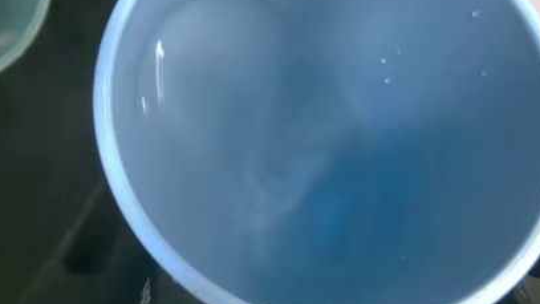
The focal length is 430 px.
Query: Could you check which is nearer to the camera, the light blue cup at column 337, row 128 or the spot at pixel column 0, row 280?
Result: light blue cup at column 337, row 128
